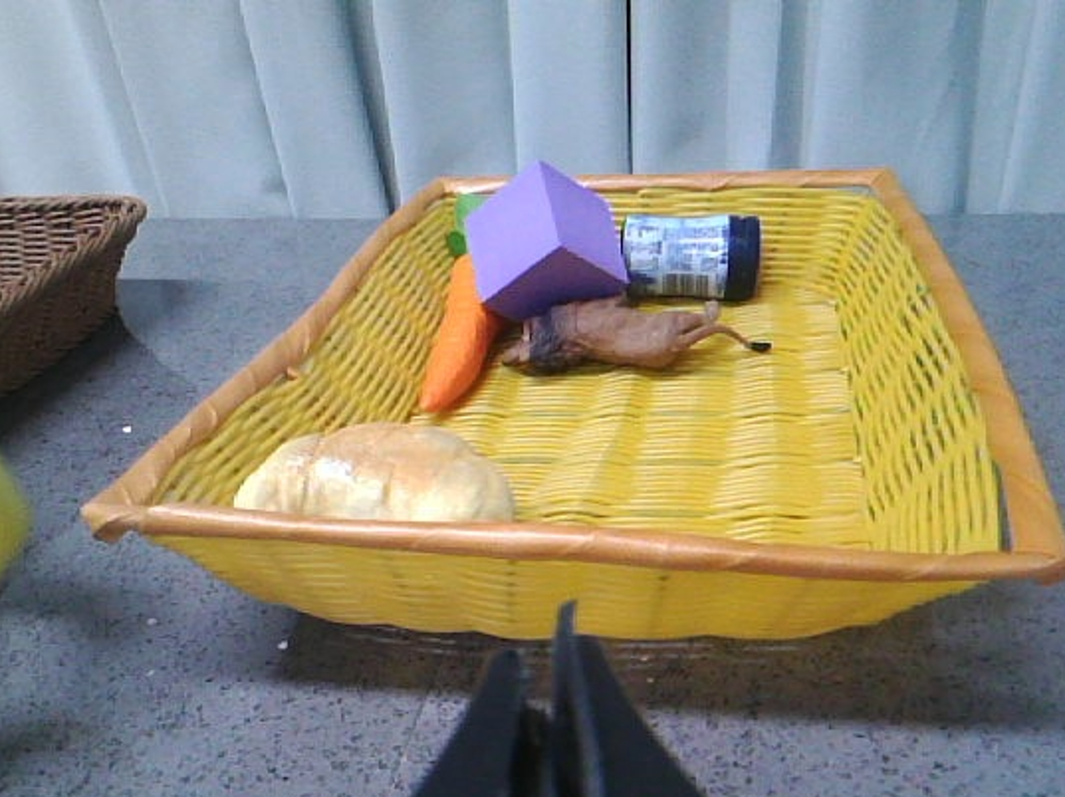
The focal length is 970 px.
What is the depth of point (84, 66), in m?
0.779
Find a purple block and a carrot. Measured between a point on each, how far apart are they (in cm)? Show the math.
Purple block: pixel (542, 236), depth ≈ 49.2 cm
Carrot: pixel (467, 332), depth ≈ 50.5 cm
Gap across the image ≈ 6.0 cm
Depth gap = 50.5 - 49.2 = 1.3 cm
Straight-line distance = √(gap across the image² + depth gap²) = √(6.0² + 1.3²) = 6.1 cm
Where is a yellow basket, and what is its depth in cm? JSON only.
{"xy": [833, 480], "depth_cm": 41.2}
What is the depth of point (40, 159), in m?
0.841
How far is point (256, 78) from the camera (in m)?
0.752
